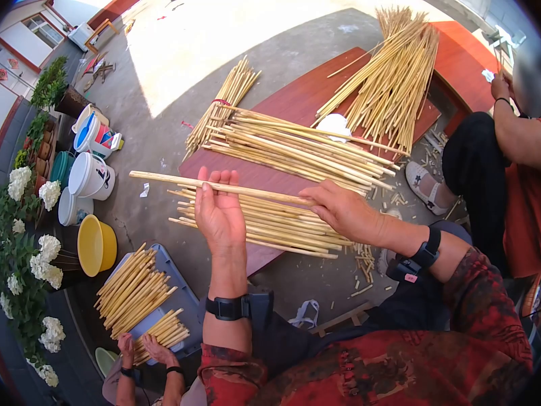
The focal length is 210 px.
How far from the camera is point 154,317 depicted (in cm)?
59.1

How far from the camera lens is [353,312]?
2.026 feet

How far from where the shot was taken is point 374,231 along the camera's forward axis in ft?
0.880

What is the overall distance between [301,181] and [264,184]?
0.110m

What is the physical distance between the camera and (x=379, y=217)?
10.86 inches

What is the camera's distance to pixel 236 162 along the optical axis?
640 mm

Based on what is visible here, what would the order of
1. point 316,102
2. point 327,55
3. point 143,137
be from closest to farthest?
point 316,102, point 327,55, point 143,137

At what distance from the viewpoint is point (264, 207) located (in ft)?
1.854

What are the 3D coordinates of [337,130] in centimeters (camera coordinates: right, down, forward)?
(19.2, -20.6, 54.8)

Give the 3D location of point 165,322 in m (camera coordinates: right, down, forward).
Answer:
(-0.364, 0.418, 0.570)

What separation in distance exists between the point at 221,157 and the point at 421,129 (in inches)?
27.01

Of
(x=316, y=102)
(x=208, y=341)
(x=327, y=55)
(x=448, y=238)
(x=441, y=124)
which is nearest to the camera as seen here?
(x=448, y=238)

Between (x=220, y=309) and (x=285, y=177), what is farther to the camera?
(x=285, y=177)

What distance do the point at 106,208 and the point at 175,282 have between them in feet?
2.484

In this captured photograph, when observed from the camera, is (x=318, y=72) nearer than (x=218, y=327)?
No

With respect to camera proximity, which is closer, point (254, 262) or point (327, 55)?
point (254, 262)

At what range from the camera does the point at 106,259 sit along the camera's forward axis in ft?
2.686

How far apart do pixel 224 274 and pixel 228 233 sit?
6.2cm

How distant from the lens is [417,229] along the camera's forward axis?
26.0cm

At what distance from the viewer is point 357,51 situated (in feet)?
2.076

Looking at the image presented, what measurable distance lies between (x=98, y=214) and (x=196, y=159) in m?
0.985

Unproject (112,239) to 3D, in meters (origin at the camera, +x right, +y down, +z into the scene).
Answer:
(-0.880, 0.207, 0.902)

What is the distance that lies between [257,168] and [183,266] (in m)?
0.592
